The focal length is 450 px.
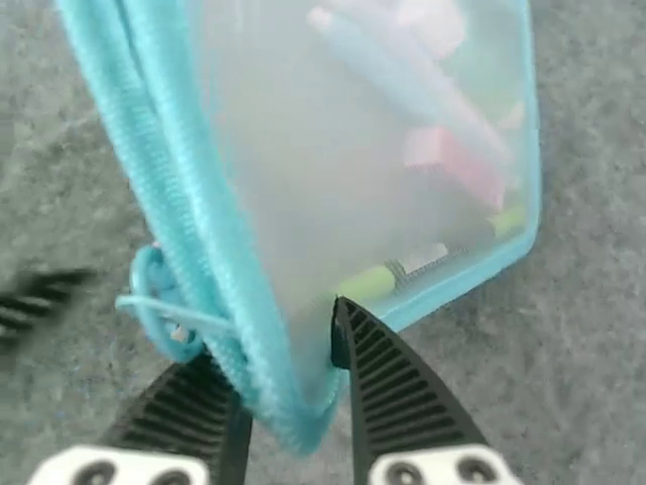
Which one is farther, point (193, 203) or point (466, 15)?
point (466, 15)

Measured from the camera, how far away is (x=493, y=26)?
22.5 cm

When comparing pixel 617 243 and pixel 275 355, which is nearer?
pixel 275 355

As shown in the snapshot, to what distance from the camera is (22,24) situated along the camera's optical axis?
21.9 centimetres

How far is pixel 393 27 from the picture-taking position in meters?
0.199

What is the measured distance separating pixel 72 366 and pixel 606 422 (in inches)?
10.61

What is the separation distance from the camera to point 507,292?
0.237 m

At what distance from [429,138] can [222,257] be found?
13.7cm

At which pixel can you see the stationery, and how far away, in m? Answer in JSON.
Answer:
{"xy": [404, 91], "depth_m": 0.198}

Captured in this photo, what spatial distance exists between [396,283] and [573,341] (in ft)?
0.395

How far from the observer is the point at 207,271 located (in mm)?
93

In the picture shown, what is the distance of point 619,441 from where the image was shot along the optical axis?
24.1 centimetres

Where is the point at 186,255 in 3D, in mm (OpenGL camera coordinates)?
(-29, -2, -92)

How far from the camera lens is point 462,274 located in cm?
20.3

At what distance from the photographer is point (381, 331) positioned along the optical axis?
0.116 m

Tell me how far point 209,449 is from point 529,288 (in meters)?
0.201

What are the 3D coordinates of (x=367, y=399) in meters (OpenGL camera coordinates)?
(0.007, -0.033, -0.095)

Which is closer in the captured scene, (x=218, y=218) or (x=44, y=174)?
(x=218, y=218)
